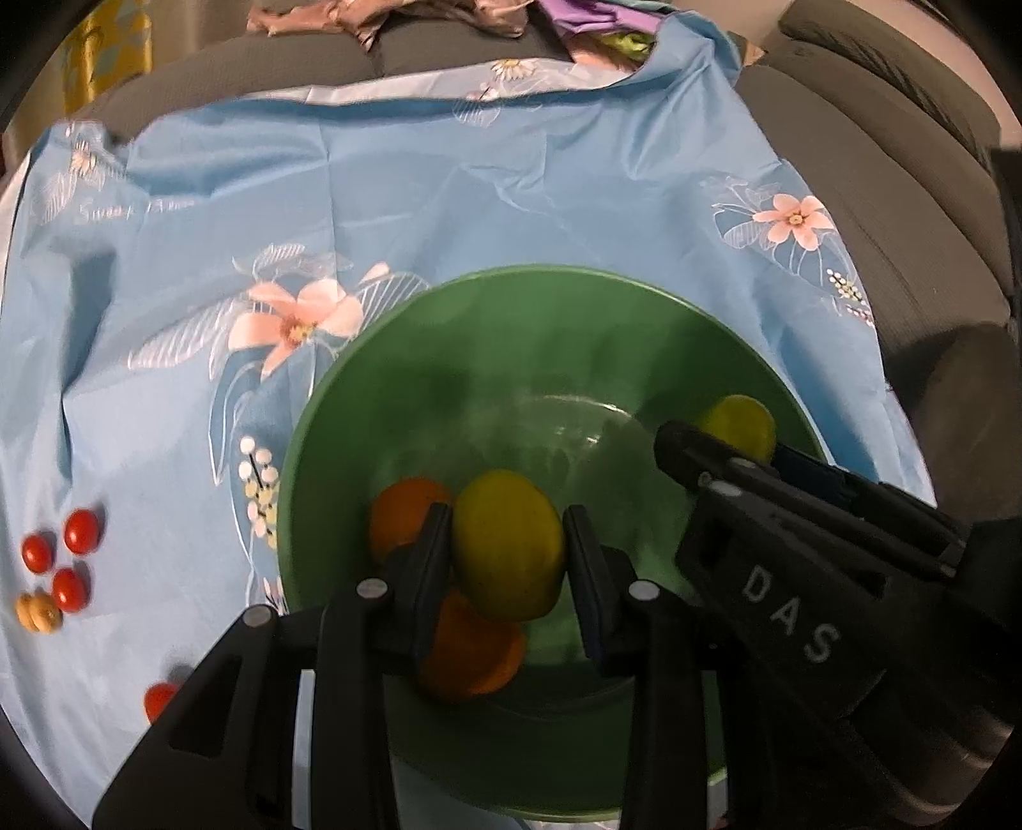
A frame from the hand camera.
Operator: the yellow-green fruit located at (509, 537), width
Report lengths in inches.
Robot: Roughly 1.1 in.
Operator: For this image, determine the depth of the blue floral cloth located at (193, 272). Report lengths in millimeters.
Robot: Roughly 224 mm.
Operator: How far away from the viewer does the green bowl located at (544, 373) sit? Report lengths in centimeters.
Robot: Roughly 19.9 cm.
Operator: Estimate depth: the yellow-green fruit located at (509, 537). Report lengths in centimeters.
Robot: Roughly 9.6 cm.
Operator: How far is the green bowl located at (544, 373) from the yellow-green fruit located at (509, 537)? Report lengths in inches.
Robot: Roughly 4.6 in.
